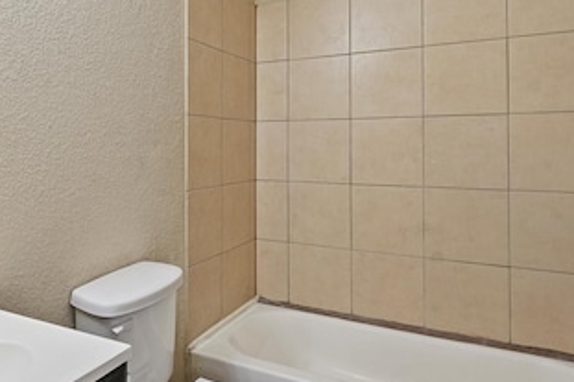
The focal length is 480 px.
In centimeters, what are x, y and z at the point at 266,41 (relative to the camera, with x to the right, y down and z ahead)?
(-12, -76, 242)

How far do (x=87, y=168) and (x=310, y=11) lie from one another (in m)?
1.44

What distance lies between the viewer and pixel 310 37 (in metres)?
2.34

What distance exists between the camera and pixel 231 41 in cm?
217

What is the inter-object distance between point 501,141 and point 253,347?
135 cm

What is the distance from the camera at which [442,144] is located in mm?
2190

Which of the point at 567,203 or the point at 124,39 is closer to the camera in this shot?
the point at 124,39

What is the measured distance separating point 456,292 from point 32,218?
1.74 meters

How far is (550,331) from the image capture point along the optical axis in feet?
6.99

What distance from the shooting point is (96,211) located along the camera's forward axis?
55.0 inches

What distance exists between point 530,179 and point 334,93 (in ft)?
2.77

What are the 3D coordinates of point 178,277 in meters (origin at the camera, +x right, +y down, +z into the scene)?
(-0.35, 0.27, 1.48)

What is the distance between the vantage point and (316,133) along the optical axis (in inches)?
93.1

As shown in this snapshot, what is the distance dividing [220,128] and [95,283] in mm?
963

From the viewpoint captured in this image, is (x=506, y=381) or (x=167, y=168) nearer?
(x=167, y=168)

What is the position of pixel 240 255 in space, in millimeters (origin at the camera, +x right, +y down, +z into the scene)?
(-244, 303, 2355)

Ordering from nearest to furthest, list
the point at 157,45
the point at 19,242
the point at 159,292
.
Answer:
the point at 19,242 < the point at 159,292 < the point at 157,45

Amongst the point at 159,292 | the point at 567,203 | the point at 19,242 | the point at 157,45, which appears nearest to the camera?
the point at 19,242

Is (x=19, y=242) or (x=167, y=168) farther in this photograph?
(x=167, y=168)

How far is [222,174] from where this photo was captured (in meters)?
2.13

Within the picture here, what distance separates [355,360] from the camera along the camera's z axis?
2312 millimetres

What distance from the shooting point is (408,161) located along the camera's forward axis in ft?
7.35

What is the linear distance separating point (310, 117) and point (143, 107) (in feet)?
3.21
